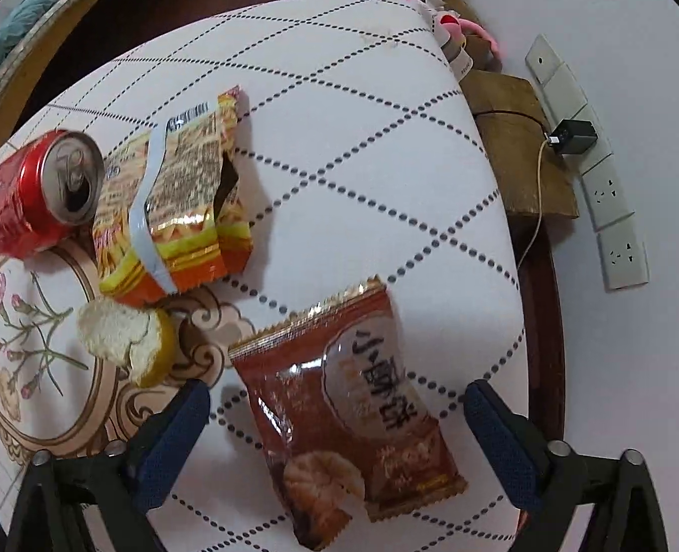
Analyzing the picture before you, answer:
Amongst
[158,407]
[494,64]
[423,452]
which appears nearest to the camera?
[423,452]

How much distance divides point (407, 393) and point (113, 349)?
5.13 inches

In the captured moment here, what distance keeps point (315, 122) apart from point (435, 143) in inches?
2.29

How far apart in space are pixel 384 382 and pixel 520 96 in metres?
0.540

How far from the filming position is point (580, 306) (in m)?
0.399

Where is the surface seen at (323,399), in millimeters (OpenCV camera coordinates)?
(-5, 42, 100)

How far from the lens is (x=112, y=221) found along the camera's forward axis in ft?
0.340

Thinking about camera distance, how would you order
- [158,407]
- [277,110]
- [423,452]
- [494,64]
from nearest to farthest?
[423,452] < [158,407] < [277,110] < [494,64]

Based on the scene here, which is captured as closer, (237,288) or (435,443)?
(435,443)

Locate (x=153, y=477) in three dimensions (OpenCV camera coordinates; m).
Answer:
(-0.049, 0.052, 0.057)

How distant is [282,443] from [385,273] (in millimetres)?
77

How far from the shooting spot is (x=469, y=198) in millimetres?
127

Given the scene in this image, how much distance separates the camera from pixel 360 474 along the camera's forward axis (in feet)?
0.298

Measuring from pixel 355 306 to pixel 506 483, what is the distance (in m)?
0.079

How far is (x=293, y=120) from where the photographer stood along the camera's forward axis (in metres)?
0.140

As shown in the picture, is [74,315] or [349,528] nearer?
[349,528]

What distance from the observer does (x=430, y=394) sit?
0.114m

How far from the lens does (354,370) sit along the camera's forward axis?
0.330 feet

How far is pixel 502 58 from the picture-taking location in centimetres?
45.8

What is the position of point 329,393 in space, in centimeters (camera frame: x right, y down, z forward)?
(-0.3, 4.0, 10.0)

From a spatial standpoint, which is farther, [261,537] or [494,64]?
[494,64]

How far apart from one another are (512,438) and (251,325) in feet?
0.341

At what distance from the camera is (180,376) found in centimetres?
12.0
